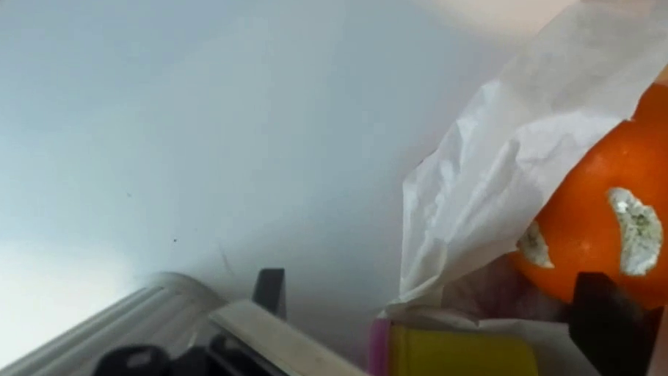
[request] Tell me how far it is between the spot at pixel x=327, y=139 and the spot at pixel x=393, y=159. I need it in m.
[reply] Approximately 0.028 meters
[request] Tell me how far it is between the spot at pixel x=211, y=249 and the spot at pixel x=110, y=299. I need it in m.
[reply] Approximately 0.049 meters
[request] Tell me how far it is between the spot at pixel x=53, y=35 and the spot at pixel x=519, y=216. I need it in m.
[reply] Approximately 0.201 meters
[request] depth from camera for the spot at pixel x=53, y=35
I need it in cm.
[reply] Approximately 23.0 centimeters
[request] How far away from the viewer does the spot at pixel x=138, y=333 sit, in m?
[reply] Approximately 0.172 meters
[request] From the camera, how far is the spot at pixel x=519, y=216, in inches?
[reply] Approximately 6.6 inches
